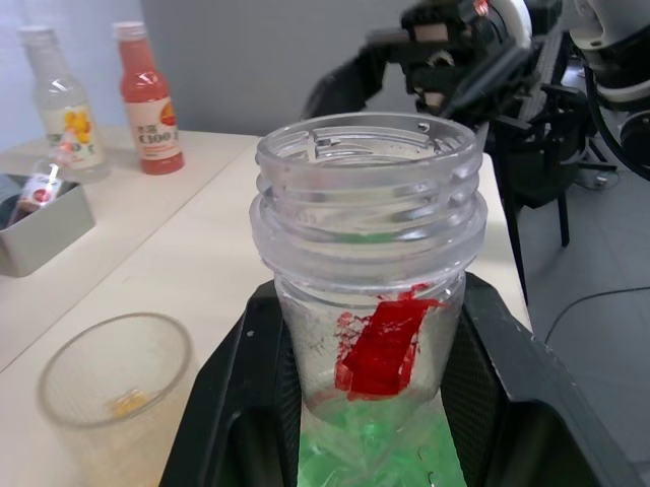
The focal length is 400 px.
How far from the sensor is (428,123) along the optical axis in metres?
0.075

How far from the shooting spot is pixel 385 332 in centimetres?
6.2

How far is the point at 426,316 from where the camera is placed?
0.063 m

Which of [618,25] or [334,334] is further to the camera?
[618,25]

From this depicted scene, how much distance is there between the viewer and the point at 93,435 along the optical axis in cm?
16.3

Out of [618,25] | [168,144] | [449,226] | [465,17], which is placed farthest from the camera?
[168,144]

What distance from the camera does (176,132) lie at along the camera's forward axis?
597 mm

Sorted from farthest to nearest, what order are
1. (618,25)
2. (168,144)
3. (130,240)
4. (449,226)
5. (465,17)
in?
(168,144) > (130,240) > (618,25) > (465,17) > (449,226)

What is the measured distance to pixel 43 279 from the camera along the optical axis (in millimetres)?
397

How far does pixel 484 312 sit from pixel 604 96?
31.6 cm

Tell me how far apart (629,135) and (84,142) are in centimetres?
60.4

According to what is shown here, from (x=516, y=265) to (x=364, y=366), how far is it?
1.193 feet

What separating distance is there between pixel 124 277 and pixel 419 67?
33.5 cm

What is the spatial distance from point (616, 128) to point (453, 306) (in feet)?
1.074

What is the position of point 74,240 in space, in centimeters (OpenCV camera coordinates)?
(-28.2, 0.0, 45.0)

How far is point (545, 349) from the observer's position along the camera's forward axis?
6.1cm

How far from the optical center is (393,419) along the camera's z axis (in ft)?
0.243

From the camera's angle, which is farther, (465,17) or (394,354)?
(465,17)

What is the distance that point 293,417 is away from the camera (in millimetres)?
66

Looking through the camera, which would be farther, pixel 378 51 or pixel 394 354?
pixel 378 51

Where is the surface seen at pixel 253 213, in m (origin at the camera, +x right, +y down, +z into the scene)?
(-0.012, -0.005, 0.067)

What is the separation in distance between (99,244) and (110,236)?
0.015 meters

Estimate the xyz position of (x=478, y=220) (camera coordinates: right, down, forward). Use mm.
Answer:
(24, -3, 64)
